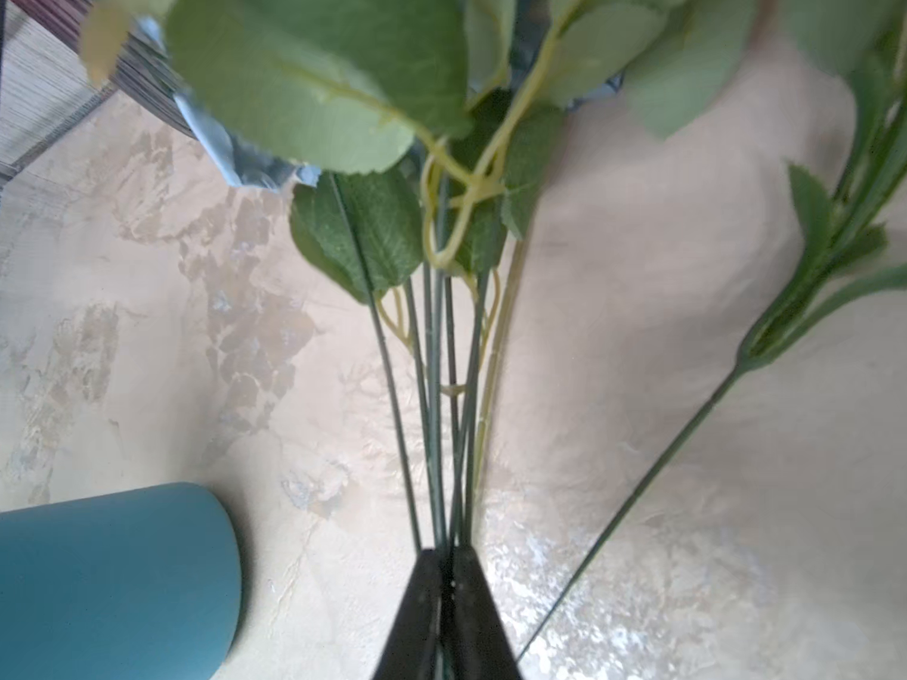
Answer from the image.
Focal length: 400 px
In the gripper's camera frame, the direction toward the blue vase is down.
In the gripper's camera frame, the direction toward the thin green stem at pixel 737,371 is up.
The lateral move that lines the hand up with the thin green stem at pixel 737,371 is 8.9 cm right.
In this image, the blue vase sits on the gripper's left.
